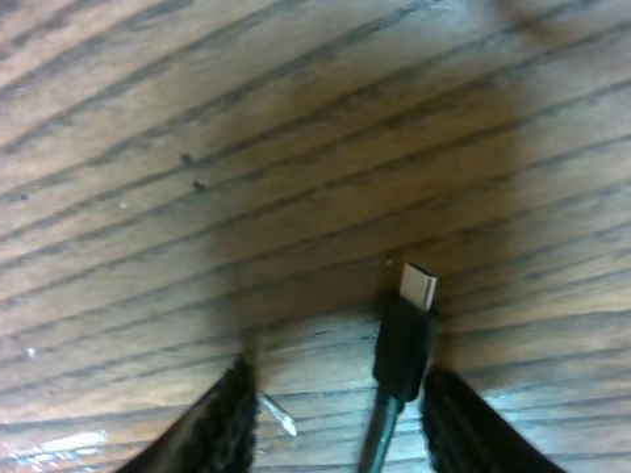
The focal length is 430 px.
1. Depth estimate for the spot at (21, 66), please.
91 mm
2. What's the camera depth reading for the spot at (126, 96)?
89 mm
3. How far off is the spot at (84, 284) from whoever took this picture?
105 mm
4. Can you tell how far the spot at (439, 202) is from the camera?
83 mm
5. Check whether the distance from the camera to the spot at (288, 76) exceeds 60 mm.
yes
6. How far away does the spot at (467, 153) sit from the point where this was shot?
79 mm
7. How far would I have to move to get from the spot at (467, 153) to the spot at (379, 40) in a straight line?
27 mm
